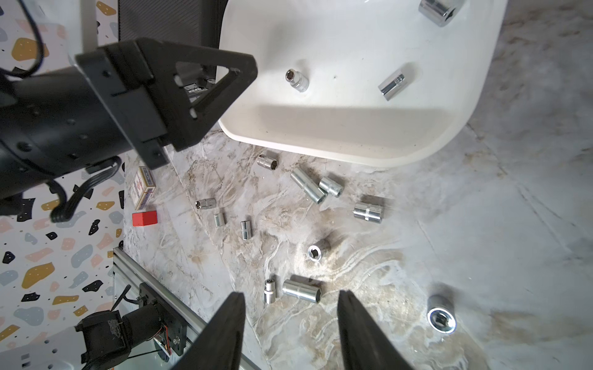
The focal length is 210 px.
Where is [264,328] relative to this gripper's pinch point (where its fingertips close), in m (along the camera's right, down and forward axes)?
(-0.041, 0.146, 0.207)

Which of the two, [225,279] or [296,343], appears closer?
[296,343]

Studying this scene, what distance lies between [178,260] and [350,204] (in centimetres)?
38.7

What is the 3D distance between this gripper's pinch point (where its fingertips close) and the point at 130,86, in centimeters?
13.8

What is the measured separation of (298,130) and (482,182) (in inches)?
7.12

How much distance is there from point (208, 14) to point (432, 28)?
25.5 centimetres

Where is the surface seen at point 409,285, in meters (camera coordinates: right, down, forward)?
(0.111, 0.091, 0.198)

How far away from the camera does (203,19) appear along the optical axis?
26.2cm

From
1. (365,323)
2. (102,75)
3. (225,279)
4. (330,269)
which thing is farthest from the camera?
(225,279)

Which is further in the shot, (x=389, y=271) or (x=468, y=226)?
(x=389, y=271)

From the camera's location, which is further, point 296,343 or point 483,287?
point 296,343

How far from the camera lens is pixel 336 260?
238mm

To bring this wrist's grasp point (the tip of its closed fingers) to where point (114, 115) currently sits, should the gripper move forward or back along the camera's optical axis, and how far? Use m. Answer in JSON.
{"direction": "forward", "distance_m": 0.019}

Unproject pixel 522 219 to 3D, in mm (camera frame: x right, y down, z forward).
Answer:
(172, 25, 155)

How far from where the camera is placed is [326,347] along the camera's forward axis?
0.248 metres

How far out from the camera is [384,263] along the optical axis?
0.210 m

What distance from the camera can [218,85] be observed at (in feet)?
0.544

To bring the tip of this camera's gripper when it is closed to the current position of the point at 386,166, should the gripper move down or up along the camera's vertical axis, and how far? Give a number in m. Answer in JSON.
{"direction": "up", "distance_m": 0.062}

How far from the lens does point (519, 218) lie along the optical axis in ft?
0.512

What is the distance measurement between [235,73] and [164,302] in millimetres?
504

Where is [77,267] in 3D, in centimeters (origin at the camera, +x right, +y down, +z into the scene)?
(-60.4, 21.9, 58.3)

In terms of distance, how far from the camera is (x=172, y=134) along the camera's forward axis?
13.9 cm

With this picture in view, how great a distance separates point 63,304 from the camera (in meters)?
0.571

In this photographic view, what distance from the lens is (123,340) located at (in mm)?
390

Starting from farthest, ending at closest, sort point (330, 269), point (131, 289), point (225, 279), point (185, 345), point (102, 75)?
point (131, 289)
point (185, 345)
point (225, 279)
point (330, 269)
point (102, 75)

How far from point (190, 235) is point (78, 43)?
345 mm

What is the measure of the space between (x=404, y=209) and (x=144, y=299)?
0.598m
